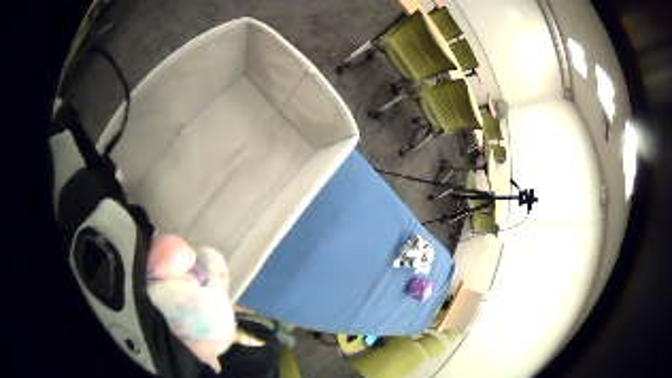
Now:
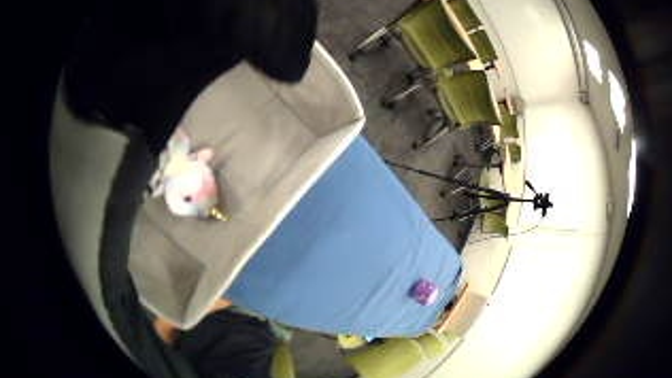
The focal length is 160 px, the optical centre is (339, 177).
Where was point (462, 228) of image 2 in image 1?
[453, 229]
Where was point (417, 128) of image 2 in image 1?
[403, 136]
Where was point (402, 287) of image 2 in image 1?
[398, 285]
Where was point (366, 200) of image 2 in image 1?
[361, 206]
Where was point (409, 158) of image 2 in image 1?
[396, 165]
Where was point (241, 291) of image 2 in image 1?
[249, 298]
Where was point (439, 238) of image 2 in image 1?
[431, 240]
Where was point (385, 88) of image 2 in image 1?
[371, 99]
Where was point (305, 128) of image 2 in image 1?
[305, 143]
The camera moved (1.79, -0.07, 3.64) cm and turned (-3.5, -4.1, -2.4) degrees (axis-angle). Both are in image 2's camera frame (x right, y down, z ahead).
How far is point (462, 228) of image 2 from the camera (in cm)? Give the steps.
In image 1: (453, 229)
Lens distortion: too large to triangulate
Depth by eye ≈ 210.5 cm
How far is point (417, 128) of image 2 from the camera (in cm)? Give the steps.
In image 1: (403, 136)
Lens distortion: too large to triangulate
Depth by eye ≈ 152.3 cm
